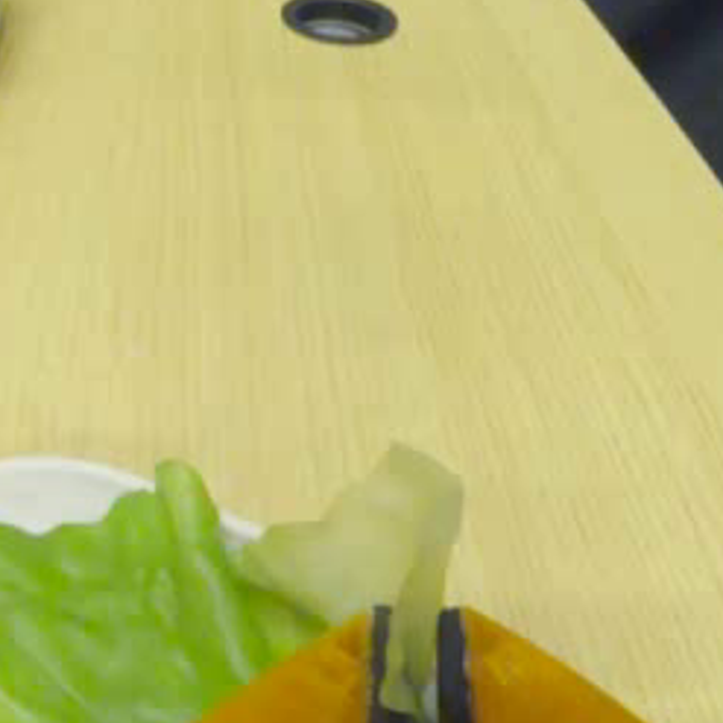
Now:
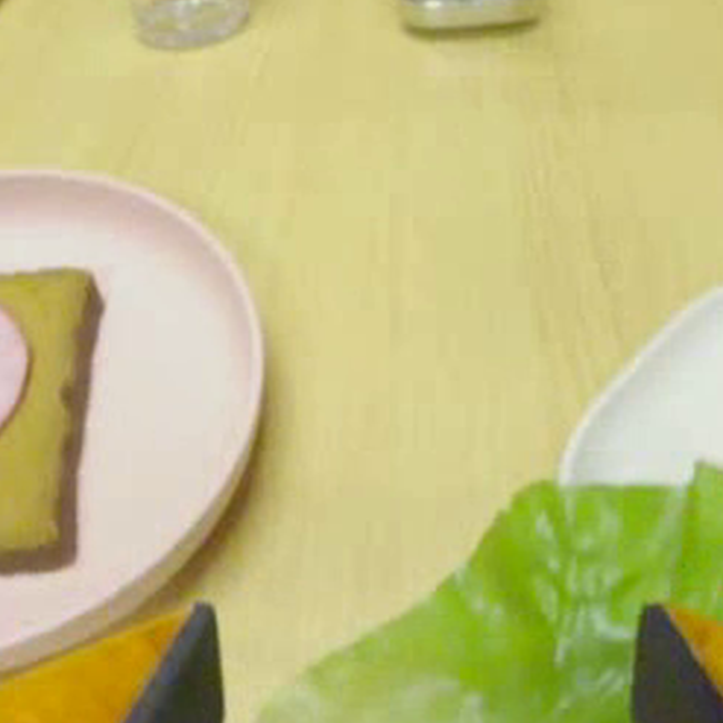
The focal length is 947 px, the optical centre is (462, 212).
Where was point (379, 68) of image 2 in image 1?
out of view
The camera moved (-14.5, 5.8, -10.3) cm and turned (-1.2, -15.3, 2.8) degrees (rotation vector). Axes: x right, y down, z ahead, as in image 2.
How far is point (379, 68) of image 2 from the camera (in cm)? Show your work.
Match in image 1: out of view, so can't triangulate
Estimated depth ≈ 44.9 cm
